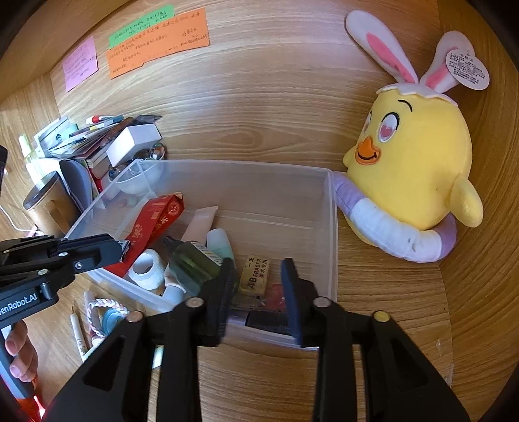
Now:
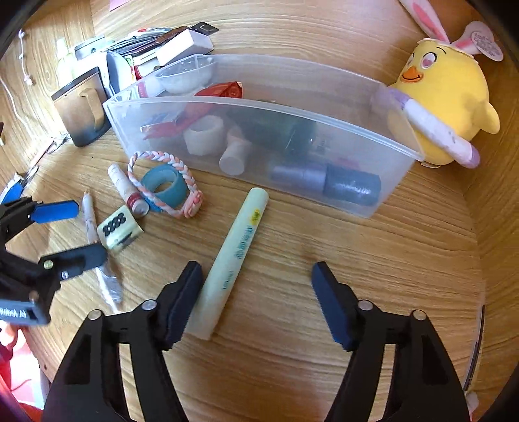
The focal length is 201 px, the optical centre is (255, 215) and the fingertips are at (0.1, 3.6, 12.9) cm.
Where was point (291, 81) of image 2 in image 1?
[231, 180]
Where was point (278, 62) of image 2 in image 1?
[214, 166]
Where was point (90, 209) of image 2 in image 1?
[77, 330]
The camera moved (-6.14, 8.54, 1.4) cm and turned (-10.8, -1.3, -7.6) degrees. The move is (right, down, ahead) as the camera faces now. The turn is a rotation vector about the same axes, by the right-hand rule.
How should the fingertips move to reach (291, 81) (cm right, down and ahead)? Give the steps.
In image 1: (231, 180)
Lens distortion: too large to triangulate
Depth by eye ≈ 20.8 cm
Right of the camera ≈ 4.5 cm
Down from the camera ≈ -16.8 cm
Offset = (right, down, depth) − fingertips = (4.5, -16.8, 20.8) − (0.1, 3.6, 12.9) = (4.4, -20.4, 7.9) cm
Between the fingers? no
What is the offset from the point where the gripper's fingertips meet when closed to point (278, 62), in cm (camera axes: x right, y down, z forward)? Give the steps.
In image 1: (214, 166)
Lens distortion: too large to triangulate
Depth by eye ≈ 19.1 cm
Right of the camera ≈ 2.8 cm
Down from the camera ≈ -18.5 cm
Offset = (right, down, depth) − fingertips = (2.8, -18.5, 19.1) − (0.1, 3.6, 12.9) = (2.7, -22.1, 6.2) cm
Between the fingers? no
